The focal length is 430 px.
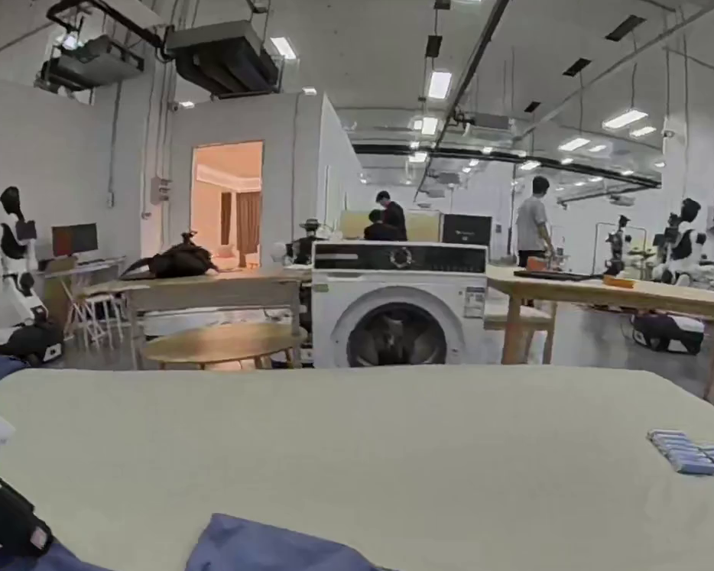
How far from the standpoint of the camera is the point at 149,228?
5977mm

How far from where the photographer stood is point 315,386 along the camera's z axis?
0.836 meters

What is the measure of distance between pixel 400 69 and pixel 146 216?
536.8 centimetres

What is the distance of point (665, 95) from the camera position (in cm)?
607.0

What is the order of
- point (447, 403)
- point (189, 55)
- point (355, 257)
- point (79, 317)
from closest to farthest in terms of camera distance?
point (447, 403), point (355, 257), point (79, 317), point (189, 55)

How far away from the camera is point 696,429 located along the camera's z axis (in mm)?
559

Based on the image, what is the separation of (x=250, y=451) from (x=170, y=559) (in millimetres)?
231

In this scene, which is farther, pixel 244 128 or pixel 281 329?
pixel 244 128

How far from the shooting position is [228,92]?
19.923ft

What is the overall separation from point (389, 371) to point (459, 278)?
585mm

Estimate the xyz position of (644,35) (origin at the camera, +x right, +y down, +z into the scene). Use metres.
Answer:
(4.726, -4.966, 6.057)

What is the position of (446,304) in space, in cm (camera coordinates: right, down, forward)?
(29.8, 6.0, 143.3)

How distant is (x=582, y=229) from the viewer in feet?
23.497

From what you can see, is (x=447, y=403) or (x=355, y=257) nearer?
(x=447, y=403)

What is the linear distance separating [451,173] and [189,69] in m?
4.937

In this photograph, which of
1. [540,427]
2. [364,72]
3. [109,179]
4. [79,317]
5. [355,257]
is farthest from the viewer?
[364,72]

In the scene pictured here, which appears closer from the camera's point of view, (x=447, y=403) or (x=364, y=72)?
(x=447, y=403)

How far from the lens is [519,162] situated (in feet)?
25.094

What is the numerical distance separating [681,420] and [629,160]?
8.603m

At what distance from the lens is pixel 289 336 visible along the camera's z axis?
1.910 m

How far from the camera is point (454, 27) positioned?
7370mm

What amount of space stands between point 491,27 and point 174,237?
17.088 ft

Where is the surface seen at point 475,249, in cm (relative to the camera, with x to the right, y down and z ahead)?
(39.0, -12.9, 142.6)
